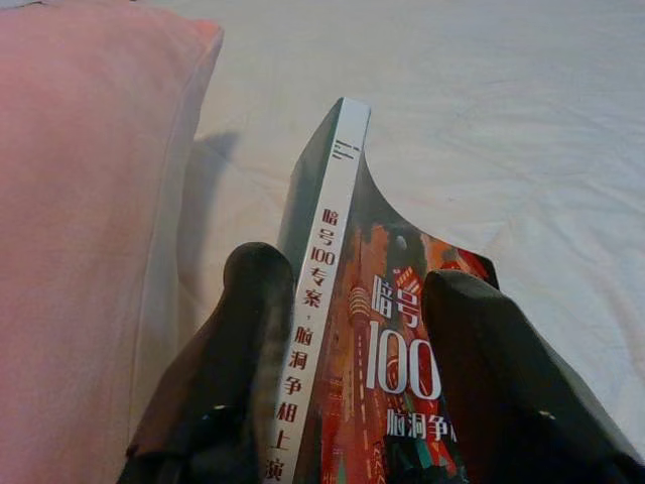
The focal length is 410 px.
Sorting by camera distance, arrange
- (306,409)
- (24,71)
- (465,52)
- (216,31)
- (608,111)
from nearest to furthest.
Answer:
(306,409) < (24,71) < (216,31) < (608,111) < (465,52)

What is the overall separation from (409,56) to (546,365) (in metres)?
0.426

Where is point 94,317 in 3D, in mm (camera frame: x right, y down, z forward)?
(-73, 24, 130)

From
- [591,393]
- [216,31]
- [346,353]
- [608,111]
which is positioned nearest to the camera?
[591,393]

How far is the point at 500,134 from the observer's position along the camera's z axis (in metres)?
0.330

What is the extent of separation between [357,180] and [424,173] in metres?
0.179

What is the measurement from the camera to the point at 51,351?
0.379 feet

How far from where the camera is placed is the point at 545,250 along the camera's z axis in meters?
0.247

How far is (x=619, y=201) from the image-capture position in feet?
0.901

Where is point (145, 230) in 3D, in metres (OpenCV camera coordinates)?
(-0.070, -0.004, 0.160)

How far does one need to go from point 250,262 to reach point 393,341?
7.3 centimetres

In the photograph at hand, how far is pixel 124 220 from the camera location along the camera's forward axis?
0.153 metres

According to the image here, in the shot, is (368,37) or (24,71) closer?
(24,71)

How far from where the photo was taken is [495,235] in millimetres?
256

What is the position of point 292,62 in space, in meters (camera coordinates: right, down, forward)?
(-0.032, -0.189, 0.428)

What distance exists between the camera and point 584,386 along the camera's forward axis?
64mm

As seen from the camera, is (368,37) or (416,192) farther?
(368,37)

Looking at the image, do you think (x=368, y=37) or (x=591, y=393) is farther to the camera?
(x=368, y=37)

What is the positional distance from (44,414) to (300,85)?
351mm

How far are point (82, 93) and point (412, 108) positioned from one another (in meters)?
0.270

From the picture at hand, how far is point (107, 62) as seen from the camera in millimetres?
185

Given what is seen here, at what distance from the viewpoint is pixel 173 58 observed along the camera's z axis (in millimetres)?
223

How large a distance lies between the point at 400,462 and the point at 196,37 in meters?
0.239
